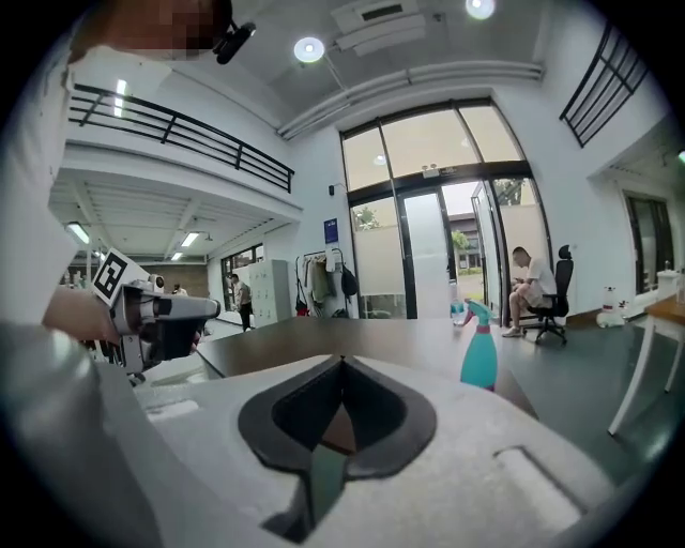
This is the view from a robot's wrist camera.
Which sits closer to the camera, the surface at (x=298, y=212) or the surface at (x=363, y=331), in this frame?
I'd say the surface at (x=363, y=331).
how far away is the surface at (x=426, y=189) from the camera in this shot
Around 2.40 m.
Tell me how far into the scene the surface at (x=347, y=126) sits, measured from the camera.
2.89 m.
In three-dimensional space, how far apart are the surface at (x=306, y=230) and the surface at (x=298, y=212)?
approx 0.45 m
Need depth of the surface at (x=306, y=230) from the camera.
Estimated at 3.17 m.
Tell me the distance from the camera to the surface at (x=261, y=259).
4.23 m.
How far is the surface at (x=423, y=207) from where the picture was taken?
The surface at (x=423, y=207) sits about 2.46 m away.
